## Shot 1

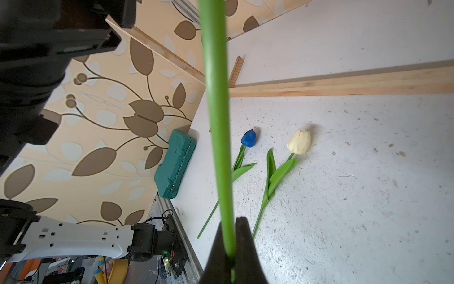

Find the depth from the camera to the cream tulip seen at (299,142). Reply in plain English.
Depth: 27.7 centimetres.
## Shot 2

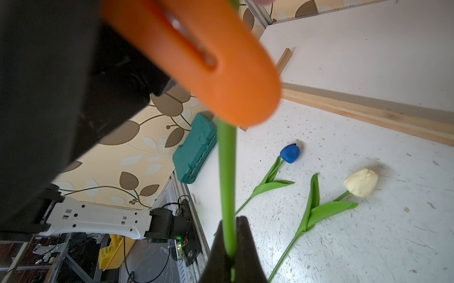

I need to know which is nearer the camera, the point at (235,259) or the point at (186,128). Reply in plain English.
the point at (235,259)
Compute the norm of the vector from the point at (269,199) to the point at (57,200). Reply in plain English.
Around 44.9 centimetres.
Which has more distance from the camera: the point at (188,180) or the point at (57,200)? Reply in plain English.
The point at (188,180) is further.
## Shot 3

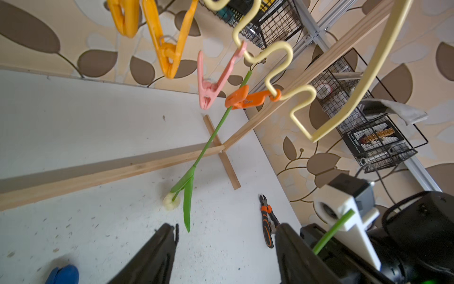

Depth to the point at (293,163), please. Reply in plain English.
The camera is 76.1 centimetres from the point at (293,163).
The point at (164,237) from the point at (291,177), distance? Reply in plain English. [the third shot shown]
Somewhere around 78.4 centimetres.
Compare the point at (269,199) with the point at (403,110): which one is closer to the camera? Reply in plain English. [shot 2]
The point at (403,110), I think.
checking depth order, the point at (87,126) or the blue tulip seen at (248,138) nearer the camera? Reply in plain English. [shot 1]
The blue tulip seen at (248,138) sits closer.
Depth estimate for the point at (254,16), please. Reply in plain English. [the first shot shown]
It's 56.2 centimetres away.
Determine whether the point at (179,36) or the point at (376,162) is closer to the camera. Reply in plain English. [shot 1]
That's the point at (376,162).
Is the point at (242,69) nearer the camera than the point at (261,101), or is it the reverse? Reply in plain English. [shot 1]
The point at (261,101), by the look of it.
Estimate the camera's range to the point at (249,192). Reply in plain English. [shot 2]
Depth: 41.1 centimetres.
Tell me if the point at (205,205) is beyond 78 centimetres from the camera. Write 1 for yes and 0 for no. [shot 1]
0
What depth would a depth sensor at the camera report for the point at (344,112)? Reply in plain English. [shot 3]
The camera is 16.4 centimetres from the point at (344,112).
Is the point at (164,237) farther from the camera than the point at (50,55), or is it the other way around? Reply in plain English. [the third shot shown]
The point at (50,55) is more distant.
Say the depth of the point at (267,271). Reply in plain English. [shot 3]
Somewhere near 46.7 centimetres.
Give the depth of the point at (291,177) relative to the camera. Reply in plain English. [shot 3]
77.4 centimetres or so.
